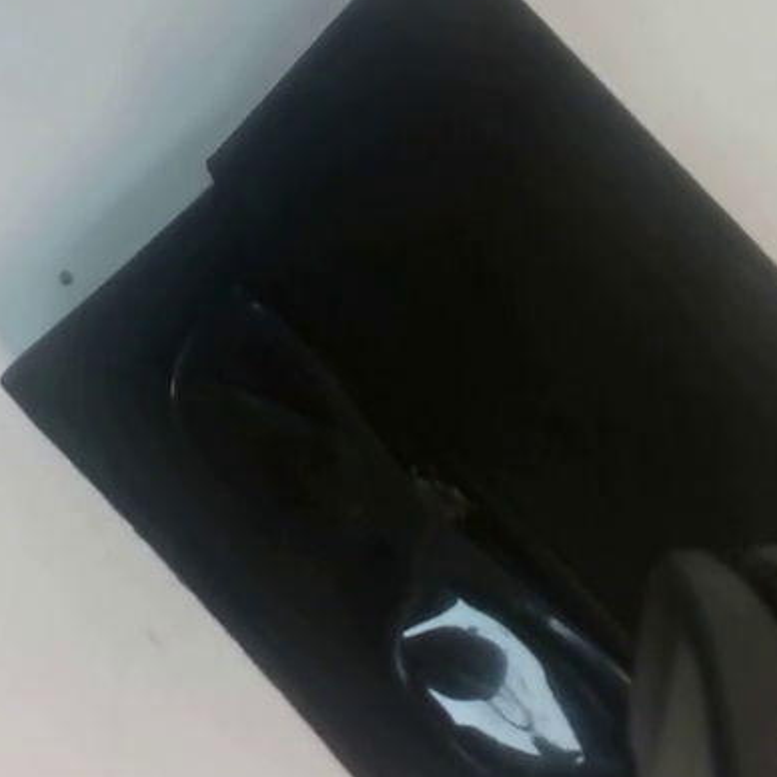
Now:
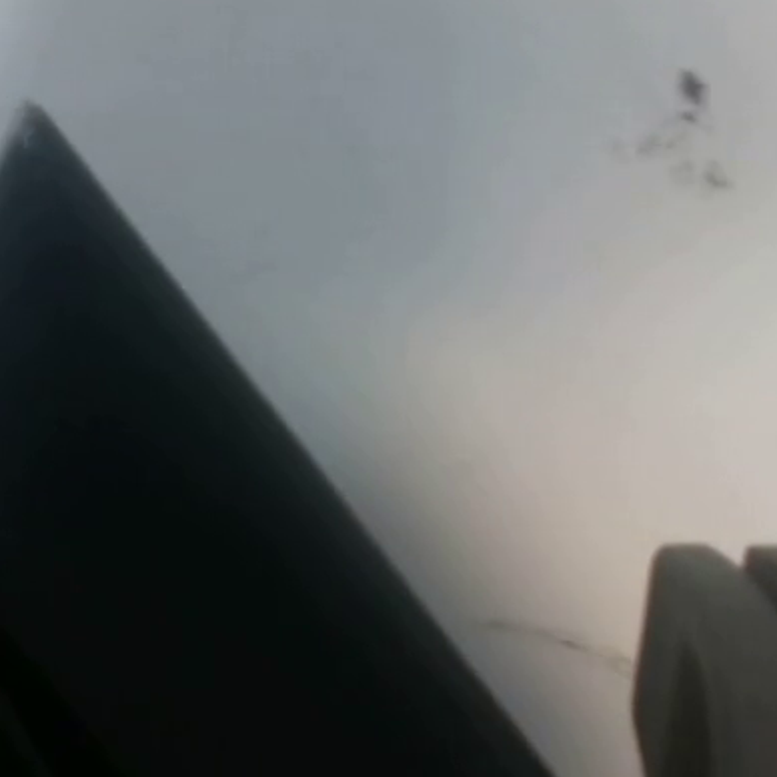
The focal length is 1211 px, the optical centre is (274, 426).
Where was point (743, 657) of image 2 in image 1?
on the gripper
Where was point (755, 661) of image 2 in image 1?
on the gripper
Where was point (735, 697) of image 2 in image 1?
on the gripper
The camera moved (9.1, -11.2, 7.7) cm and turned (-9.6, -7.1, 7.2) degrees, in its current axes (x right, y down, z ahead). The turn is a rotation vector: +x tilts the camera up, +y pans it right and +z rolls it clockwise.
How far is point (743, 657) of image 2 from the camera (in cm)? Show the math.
Match in image 1: it moves with the camera, so can't triangulate
Depth ≈ 9.5 cm
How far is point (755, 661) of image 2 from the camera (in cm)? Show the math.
Match in image 1: it moves with the camera, so can't triangulate
Depth ≈ 9.5 cm
